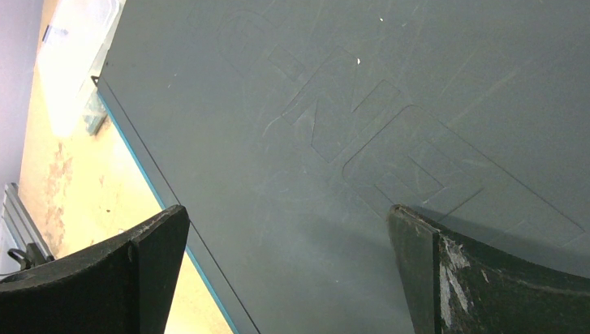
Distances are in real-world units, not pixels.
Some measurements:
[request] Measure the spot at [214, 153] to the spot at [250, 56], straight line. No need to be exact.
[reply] about 7 centimeters
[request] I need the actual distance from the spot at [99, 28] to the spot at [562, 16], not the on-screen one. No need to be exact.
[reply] about 39 centimeters
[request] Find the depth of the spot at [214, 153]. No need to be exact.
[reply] about 23 centimeters
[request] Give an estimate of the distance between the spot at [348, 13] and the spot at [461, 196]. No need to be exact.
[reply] about 10 centimeters
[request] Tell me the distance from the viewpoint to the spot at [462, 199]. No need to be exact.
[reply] about 14 centimeters
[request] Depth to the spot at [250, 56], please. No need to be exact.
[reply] about 22 centimeters
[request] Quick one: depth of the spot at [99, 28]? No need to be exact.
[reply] about 36 centimeters
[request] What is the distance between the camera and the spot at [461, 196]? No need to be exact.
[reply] about 14 centimeters
